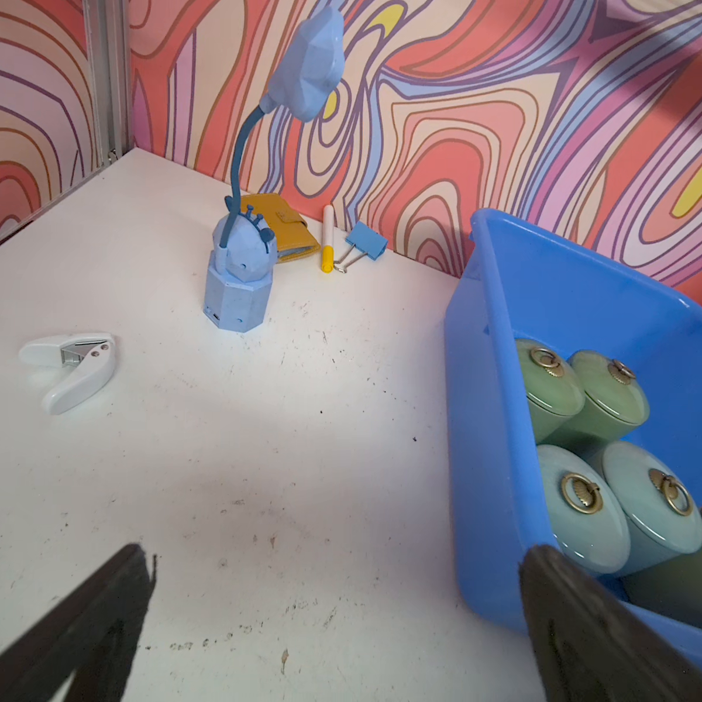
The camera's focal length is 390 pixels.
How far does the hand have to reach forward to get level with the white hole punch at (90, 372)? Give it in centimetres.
18.1 centimetres
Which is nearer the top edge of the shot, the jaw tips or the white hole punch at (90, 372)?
the white hole punch at (90, 372)
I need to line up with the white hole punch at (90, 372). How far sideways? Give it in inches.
left 6.9 inches
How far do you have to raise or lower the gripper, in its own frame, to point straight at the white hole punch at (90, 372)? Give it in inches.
down 2.2 inches
